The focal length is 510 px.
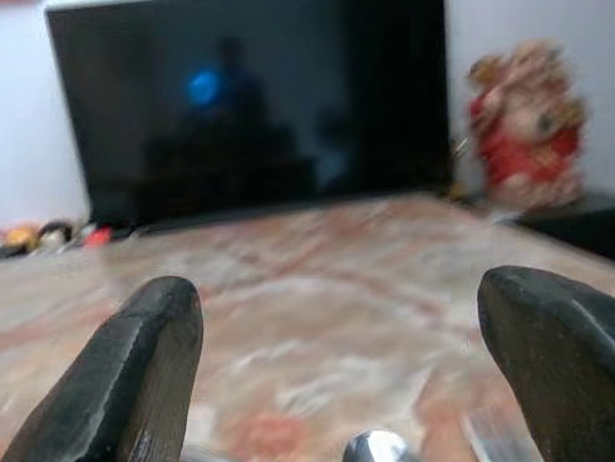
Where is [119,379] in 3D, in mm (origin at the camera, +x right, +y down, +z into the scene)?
(-24, 19, 63)

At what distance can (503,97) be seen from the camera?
1.439 metres

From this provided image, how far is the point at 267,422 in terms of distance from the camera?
313 millimetres

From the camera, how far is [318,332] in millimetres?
431

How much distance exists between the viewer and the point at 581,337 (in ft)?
0.234

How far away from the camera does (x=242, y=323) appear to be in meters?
0.468

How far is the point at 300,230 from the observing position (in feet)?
2.617

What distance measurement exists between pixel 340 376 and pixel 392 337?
2.75 inches

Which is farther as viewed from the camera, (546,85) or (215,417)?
(546,85)

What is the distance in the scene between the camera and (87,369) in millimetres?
65

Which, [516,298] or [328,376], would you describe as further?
[328,376]

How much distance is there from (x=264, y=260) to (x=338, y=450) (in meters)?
0.396

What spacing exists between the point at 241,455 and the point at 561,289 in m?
0.247

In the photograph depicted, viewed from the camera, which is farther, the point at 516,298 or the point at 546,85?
the point at 546,85

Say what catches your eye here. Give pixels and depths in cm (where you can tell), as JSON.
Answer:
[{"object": "fork", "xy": [516, 461], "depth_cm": 25.5}, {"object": "dark television", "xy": [254, 97]}]

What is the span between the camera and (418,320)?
430 mm

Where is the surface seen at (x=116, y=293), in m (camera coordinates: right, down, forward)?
(-0.232, 0.076, 0.604)

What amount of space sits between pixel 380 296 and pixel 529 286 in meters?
0.410
